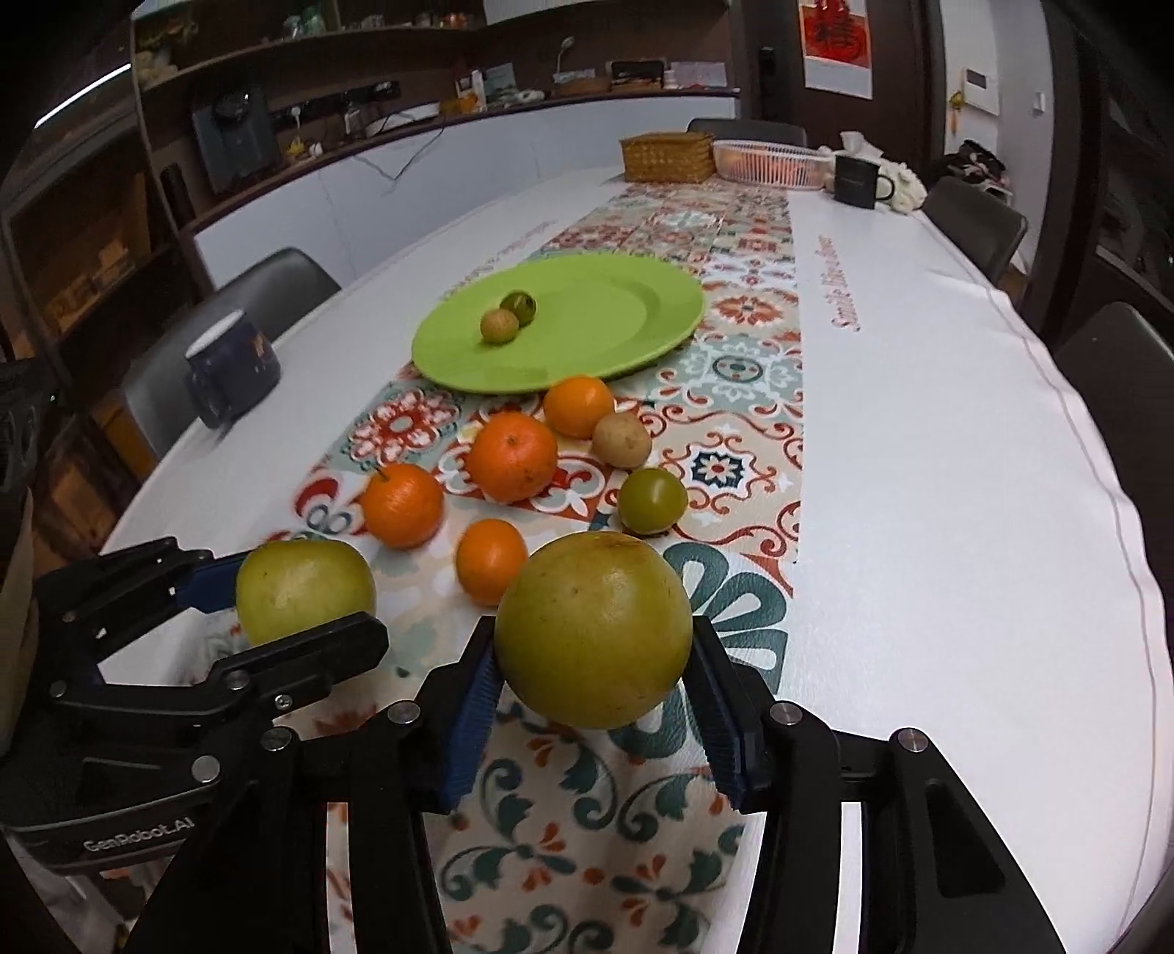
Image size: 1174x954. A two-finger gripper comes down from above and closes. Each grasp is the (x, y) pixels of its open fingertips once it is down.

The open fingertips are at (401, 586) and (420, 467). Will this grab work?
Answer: Yes

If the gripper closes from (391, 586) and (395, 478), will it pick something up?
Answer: Yes

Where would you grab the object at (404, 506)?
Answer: [[414, 585], [429, 465]]

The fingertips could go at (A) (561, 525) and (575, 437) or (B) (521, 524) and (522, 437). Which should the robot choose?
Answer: B

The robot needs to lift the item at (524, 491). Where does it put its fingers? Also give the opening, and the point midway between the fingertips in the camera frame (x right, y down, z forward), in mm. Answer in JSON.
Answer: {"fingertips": [[464, 501], [566, 448]], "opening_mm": 57, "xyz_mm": [-38, -15, 217]}

